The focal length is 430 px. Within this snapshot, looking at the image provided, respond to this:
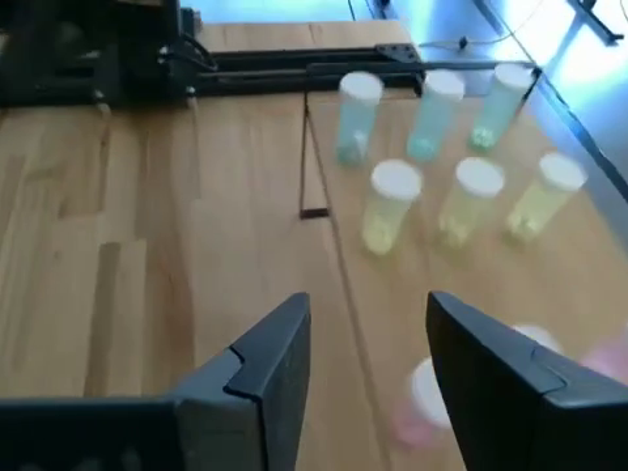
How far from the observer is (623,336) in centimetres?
18.5

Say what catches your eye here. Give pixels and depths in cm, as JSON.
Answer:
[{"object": "medicine bottles", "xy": [458, 196], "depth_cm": 23.6}]

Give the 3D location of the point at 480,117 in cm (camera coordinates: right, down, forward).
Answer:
(13.0, -9.2, 32.3)

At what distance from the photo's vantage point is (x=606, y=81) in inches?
87.90

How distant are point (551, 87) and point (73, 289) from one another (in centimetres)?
243.6

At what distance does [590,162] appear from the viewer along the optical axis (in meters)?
1.839

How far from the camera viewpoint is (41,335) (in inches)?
14.74

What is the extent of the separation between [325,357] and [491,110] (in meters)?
0.246

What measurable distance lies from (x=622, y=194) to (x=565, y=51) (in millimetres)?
1135

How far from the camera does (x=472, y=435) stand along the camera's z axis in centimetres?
7.8

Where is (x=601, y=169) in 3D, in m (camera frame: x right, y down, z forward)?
(1.286, -0.296, 1.820)

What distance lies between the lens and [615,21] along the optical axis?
258.2 cm

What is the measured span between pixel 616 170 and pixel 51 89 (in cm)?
210.1

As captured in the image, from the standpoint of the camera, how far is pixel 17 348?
36.7 cm

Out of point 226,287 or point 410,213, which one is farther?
point 226,287

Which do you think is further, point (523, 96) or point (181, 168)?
point (181, 168)

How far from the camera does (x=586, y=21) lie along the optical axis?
2603mm

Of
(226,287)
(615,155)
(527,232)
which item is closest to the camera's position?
(527,232)
